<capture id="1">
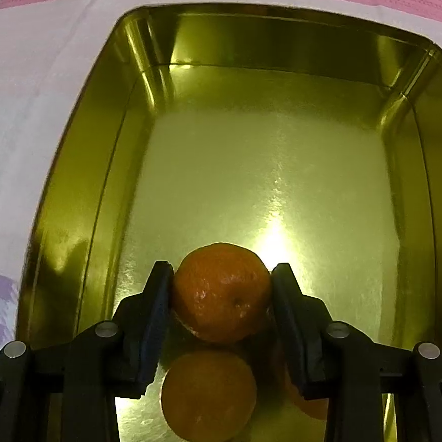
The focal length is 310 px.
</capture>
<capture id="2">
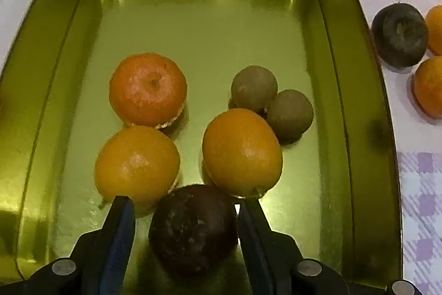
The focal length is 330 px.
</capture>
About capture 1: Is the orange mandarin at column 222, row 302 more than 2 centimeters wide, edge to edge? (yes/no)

Yes.

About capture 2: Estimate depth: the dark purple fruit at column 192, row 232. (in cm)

12.1 centimeters.

